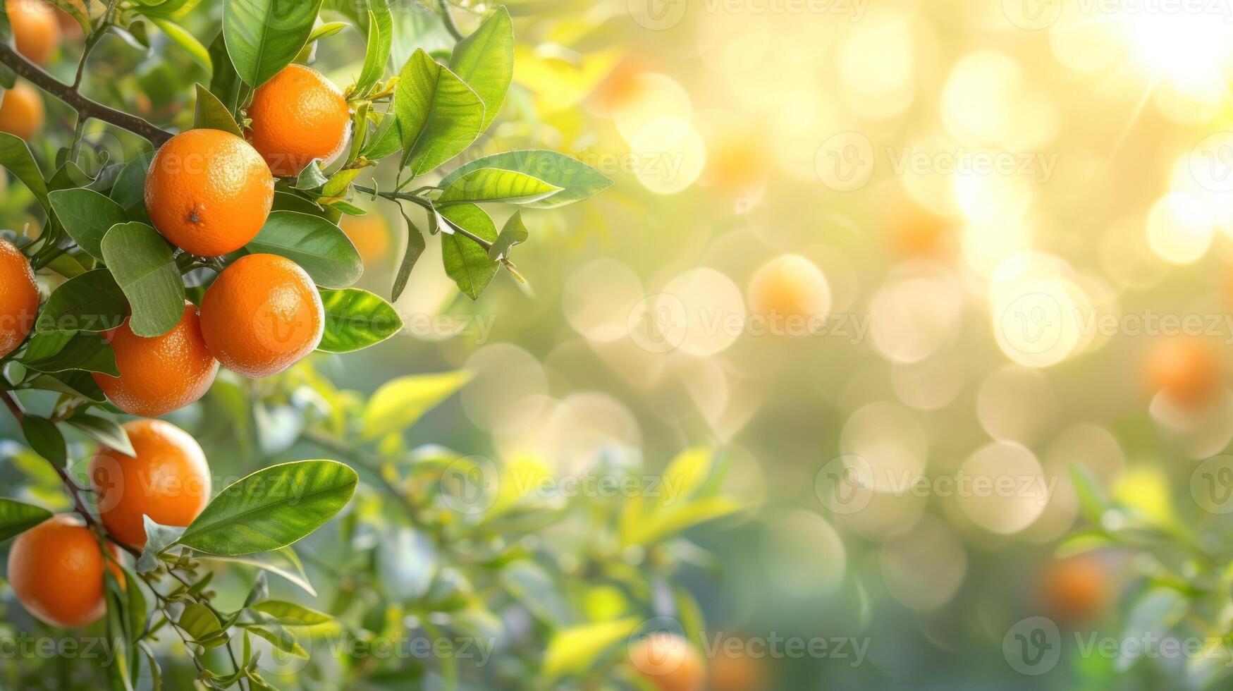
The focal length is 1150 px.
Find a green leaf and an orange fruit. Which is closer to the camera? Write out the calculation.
Green leaf: pixel (271, 508), depth ≈ 56.8 cm
Orange fruit: pixel (209, 192), depth ≈ 47.4 cm
Compare the depths: 47.4 < 56.8
Closer: orange fruit
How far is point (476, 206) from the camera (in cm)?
55.9
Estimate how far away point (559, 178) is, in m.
0.556
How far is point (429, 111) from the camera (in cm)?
53.1
